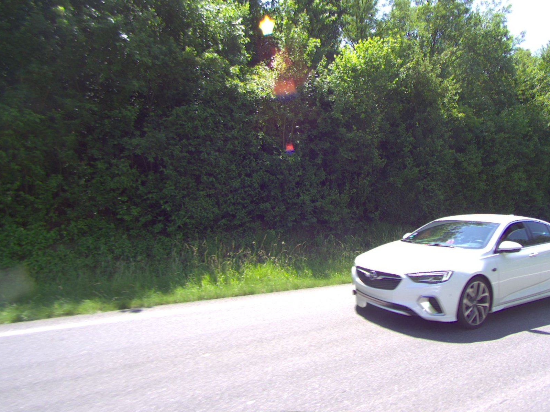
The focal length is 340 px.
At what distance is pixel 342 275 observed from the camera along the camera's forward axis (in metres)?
7.53

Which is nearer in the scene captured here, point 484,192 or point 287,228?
point 287,228

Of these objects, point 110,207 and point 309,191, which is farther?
point 309,191

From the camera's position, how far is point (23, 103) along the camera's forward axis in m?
8.42

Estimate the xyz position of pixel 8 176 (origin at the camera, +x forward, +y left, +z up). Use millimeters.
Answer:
(9943, 7423, 787)

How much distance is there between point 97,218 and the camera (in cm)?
963

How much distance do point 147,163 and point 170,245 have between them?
2.96 metres

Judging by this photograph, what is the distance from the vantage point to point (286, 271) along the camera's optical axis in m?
7.88

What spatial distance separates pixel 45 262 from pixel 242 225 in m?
5.37

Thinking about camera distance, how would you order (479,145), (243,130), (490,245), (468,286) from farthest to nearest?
(479,145)
(243,130)
(490,245)
(468,286)

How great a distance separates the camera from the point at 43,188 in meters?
9.27

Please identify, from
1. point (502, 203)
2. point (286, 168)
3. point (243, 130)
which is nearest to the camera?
point (243, 130)

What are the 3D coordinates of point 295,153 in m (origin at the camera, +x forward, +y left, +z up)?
(11.57, -0.71, 1.74)

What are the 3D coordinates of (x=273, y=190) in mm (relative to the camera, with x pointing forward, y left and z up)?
(11249, 37, 484)

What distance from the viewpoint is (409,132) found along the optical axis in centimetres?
1422

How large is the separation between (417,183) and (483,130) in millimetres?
5410

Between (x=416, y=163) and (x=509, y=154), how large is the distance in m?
7.31

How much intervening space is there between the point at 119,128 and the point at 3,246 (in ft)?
12.5

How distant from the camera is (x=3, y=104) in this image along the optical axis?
7.96 meters

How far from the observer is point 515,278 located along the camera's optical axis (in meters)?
4.79

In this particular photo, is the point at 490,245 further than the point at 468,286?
Yes

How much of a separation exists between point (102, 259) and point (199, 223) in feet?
10.1

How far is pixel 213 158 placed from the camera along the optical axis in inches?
402
